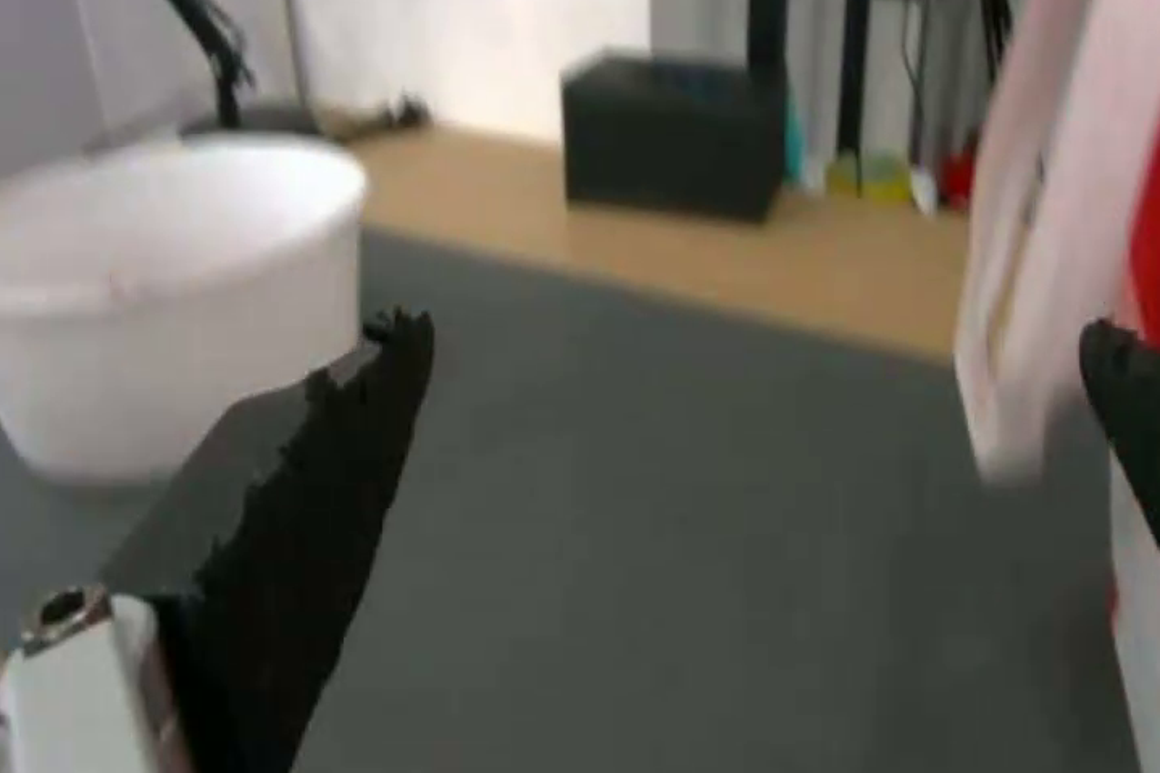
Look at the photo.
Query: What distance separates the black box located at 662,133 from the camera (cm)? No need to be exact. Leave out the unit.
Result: 74
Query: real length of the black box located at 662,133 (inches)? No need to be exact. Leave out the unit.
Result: 9
